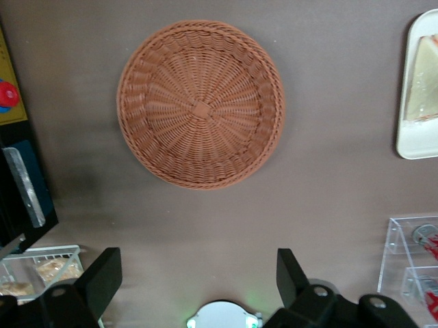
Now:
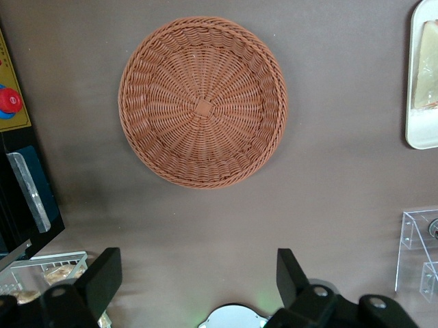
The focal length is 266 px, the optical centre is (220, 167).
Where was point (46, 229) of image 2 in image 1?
[40, 224]
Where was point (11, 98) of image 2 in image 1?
[8, 91]
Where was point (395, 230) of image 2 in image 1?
[381, 235]
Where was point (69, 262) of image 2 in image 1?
[61, 256]
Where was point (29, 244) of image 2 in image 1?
[22, 238]
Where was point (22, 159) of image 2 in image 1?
[17, 154]
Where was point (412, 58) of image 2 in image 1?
[407, 71]
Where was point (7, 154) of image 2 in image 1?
[2, 149]
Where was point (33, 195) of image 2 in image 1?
[29, 190]
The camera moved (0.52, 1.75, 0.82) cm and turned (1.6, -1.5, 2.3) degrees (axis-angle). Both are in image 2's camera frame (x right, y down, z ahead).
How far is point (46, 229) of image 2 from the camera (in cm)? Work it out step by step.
In image 1: (40, 224)
Lens distortion: small
Corrected for the turn = (40, 224) rotated by (-1.6, 1.5, -2.3) degrees = (51, 238)
Parallax in y = 238 − 229 = 9 px, too small to triangulate
Depth by eye ≈ 47.8 cm
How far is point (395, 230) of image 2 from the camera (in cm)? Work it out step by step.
In image 1: (381, 235)
Lens distortion: small
Corrected for the turn = (381, 235) rotated by (-1.6, 1.5, -2.3) degrees = (395, 237)
Parallax in y = 237 − 230 = 7 px, too small to triangulate
Depth by eye ≈ 58.7 cm
